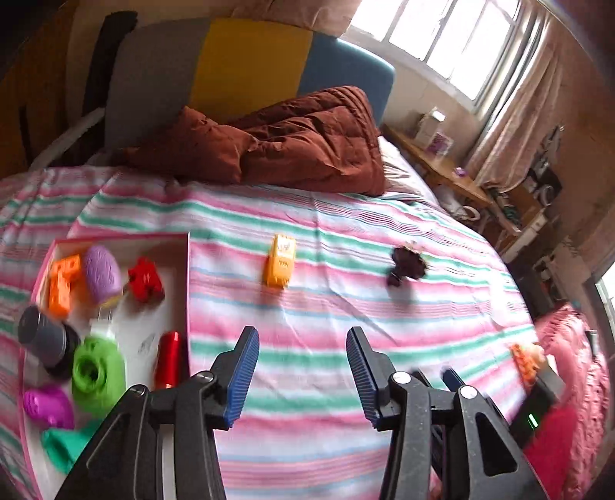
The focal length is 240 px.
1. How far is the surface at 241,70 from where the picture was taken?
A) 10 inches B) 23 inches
B
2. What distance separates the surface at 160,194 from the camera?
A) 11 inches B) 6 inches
A
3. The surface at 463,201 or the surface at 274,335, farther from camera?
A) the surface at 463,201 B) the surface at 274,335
A
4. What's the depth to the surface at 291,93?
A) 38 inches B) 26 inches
B
